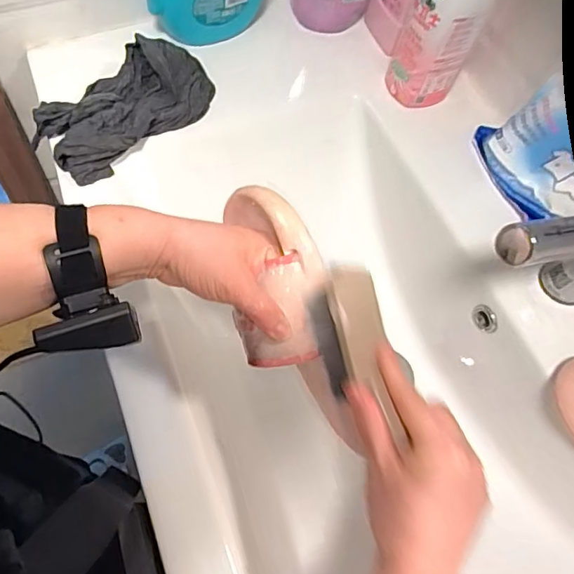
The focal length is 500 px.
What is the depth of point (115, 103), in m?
0.526
